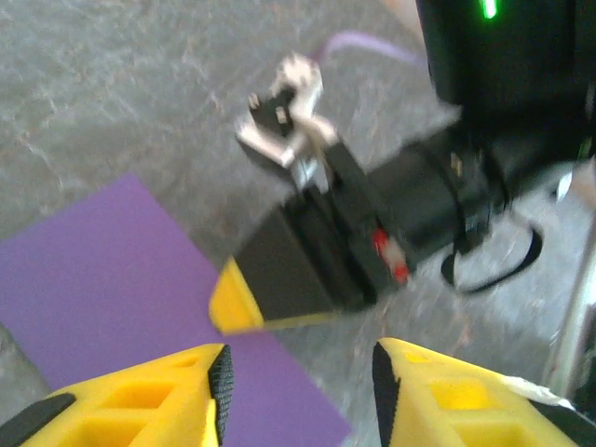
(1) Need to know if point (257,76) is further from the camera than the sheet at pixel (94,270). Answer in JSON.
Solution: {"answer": true}
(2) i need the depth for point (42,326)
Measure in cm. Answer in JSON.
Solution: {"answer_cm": 18.5}
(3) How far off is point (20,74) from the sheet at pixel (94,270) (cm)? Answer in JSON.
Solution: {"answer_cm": 15.1}
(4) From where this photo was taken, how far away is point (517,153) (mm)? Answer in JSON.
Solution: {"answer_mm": 164}
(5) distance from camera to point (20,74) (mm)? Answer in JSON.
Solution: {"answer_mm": 245}
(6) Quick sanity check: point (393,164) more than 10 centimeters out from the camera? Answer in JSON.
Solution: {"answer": true}
